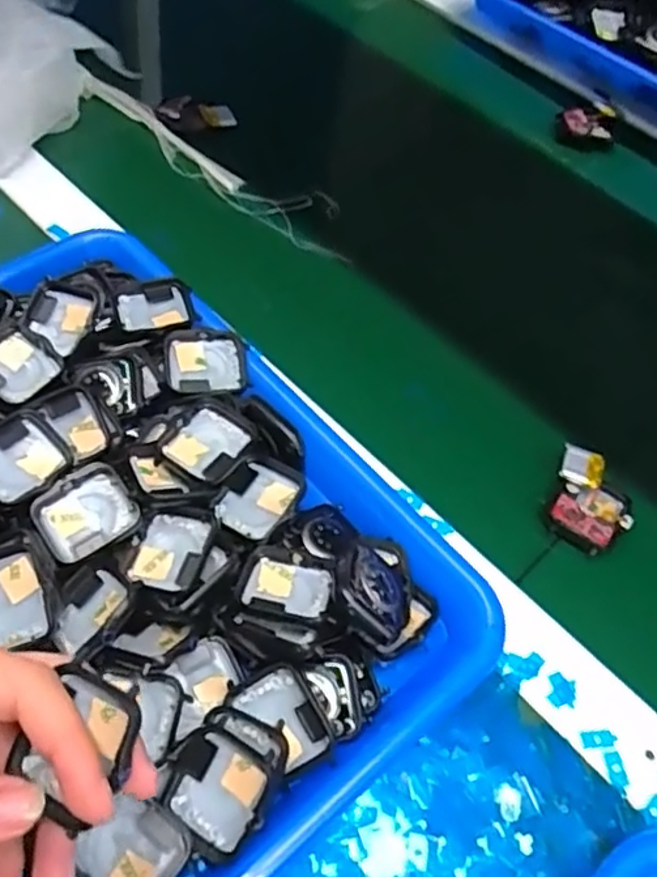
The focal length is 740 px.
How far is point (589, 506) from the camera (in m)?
0.387
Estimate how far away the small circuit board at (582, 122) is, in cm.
57.6
